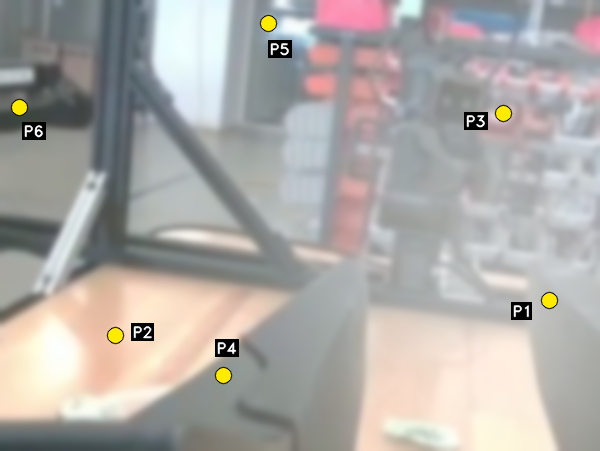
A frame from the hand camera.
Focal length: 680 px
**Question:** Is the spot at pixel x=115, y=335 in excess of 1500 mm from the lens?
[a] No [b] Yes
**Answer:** [a]

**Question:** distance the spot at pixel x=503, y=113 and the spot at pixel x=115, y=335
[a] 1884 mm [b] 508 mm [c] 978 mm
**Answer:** [a]

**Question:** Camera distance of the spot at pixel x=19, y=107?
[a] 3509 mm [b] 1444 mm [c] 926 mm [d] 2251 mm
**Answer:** [c]

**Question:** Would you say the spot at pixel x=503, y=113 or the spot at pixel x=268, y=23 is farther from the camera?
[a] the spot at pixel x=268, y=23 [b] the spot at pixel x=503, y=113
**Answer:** [a]

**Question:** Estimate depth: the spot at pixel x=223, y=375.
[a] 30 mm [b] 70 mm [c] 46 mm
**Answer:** [b]

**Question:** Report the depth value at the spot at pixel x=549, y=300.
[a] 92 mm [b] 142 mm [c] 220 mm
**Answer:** [a]

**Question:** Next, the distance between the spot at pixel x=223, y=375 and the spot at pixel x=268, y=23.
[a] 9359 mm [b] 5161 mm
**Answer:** [b]

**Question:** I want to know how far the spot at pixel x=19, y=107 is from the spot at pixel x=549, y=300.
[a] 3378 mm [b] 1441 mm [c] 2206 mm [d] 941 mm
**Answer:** [d]

